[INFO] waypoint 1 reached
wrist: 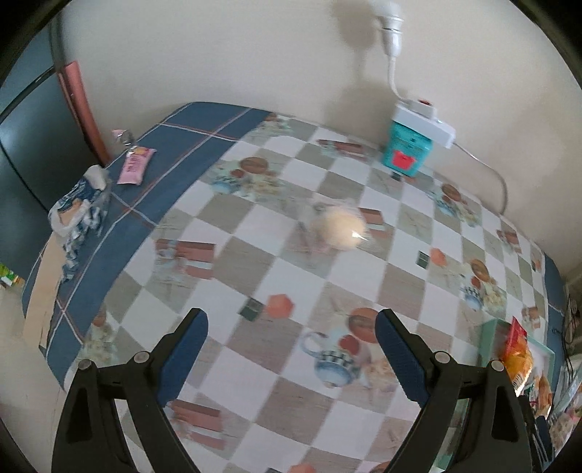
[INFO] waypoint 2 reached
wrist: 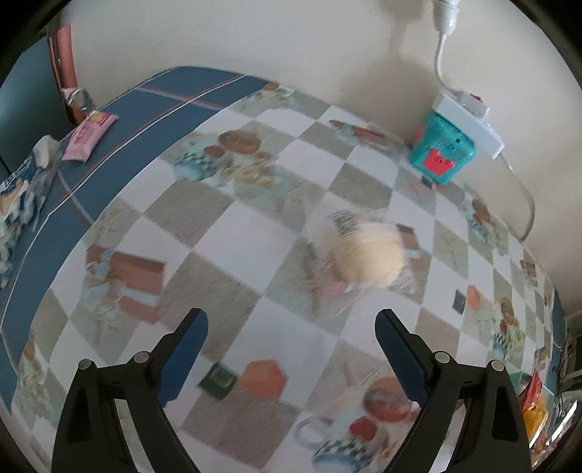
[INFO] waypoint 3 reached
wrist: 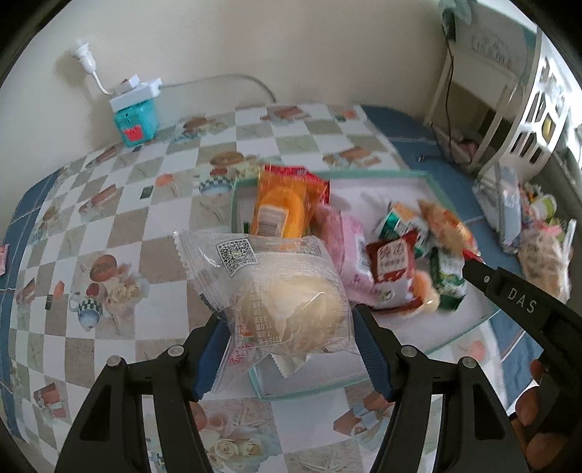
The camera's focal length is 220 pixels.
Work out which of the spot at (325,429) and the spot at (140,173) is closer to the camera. spot at (325,429)
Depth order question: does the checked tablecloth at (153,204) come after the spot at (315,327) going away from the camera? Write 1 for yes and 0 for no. 1
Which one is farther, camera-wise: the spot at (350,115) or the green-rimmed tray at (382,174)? spot at (350,115)
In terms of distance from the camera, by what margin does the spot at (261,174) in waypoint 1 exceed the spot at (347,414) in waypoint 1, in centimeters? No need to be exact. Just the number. 16
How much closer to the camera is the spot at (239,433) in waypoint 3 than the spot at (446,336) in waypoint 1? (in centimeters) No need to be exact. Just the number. 9
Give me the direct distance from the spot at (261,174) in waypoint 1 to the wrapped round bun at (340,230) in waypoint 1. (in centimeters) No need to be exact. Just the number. 18
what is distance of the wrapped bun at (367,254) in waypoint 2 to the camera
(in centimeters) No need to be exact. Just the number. 14
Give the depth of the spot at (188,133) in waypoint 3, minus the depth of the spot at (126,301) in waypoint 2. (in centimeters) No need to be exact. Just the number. 23
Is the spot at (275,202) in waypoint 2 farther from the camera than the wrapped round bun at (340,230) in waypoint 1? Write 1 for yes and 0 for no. 0
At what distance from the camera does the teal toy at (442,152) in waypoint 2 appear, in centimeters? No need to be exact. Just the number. 23
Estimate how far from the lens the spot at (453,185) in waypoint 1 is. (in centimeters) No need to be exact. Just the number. 38
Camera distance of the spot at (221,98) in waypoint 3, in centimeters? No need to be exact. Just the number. 40
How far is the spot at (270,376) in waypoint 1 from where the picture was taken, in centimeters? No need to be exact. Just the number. 21
